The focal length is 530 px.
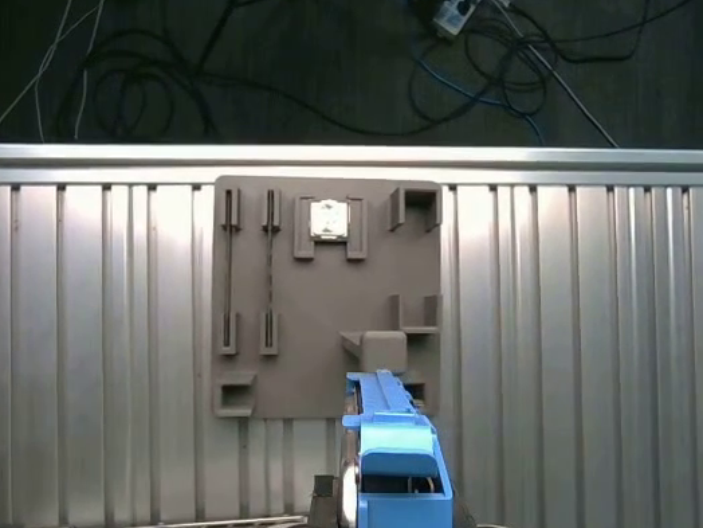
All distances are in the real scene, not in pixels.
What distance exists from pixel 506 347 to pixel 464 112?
0.965 metres

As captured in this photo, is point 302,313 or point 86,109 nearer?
point 302,313

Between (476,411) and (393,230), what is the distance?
18.5 cm

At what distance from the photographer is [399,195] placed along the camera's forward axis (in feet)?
1.486

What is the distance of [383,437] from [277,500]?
1.285 ft

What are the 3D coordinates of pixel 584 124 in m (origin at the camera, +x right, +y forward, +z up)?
(0.586, 1.360, 0.350)

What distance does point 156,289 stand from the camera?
46.9 cm

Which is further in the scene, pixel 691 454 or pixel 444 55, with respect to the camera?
pixel 444 55

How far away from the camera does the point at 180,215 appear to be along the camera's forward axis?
47.6cm

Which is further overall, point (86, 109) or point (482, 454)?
point (86, 109)

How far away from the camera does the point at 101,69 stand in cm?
127.1

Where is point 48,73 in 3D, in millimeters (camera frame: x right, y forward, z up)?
(-715, 1259, 449)

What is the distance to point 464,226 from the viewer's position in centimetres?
50.2

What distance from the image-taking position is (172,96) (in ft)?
4.204

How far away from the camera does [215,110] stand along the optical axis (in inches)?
50.67

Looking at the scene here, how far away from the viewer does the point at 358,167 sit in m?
0.498

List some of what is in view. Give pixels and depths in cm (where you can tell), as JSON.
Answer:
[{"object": "disk", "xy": [349, 496]}, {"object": "grey fixture plate", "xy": [317, 298], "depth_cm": 47.5}, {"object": "floor", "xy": [317, 45], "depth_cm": 131.8}]

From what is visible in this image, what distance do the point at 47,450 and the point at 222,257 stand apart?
0.228 meters
